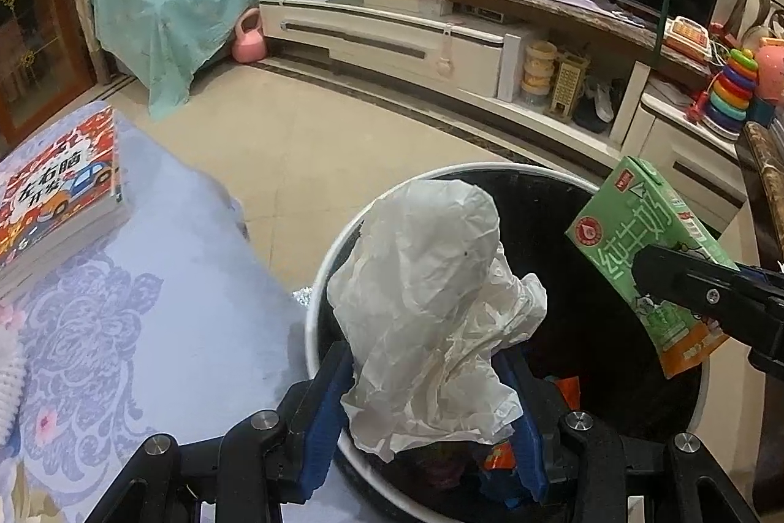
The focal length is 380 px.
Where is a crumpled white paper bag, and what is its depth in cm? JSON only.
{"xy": [433, 306], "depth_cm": 8.8}
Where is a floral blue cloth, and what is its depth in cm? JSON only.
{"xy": [133, 293], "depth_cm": 18.4}
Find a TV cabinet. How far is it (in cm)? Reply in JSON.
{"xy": [439, 48], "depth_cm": 104.1}
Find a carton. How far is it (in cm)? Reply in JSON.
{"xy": [654, 244], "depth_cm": 12.3}
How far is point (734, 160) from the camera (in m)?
0.690
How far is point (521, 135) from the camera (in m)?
1.109
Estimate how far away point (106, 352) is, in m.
0.159
